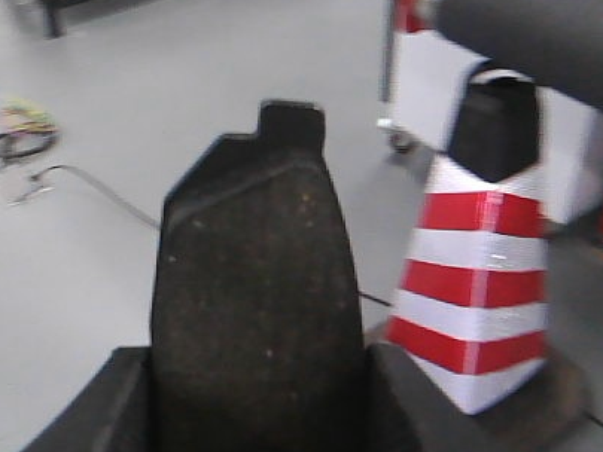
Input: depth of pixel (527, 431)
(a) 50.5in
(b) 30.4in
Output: a
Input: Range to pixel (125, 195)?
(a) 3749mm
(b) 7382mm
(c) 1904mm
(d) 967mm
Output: c
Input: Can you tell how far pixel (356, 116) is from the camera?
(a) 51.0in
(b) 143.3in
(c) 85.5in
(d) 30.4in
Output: c
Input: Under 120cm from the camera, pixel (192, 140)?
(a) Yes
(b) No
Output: b
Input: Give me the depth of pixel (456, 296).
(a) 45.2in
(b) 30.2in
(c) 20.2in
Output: a
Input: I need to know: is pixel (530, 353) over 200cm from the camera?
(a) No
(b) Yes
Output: a
